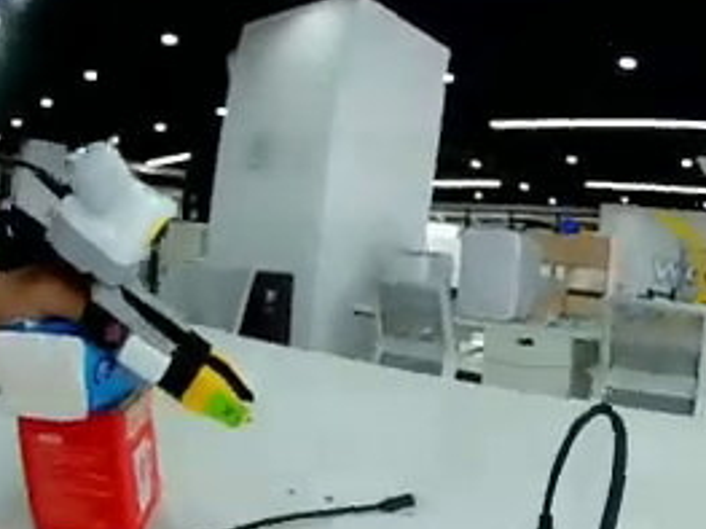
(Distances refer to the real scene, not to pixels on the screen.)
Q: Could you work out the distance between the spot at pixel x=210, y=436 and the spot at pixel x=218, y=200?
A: About 3.02 m.
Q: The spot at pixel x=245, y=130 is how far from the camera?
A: 3.43 m.
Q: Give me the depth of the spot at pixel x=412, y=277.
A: 2.70 m.
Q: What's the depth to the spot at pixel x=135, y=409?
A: The camera is 0.39 m from the spot at pixel x=135, y=409.
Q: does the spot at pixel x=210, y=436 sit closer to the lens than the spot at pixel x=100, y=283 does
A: Nope
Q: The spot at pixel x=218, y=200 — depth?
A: Looks like 3.49 m.
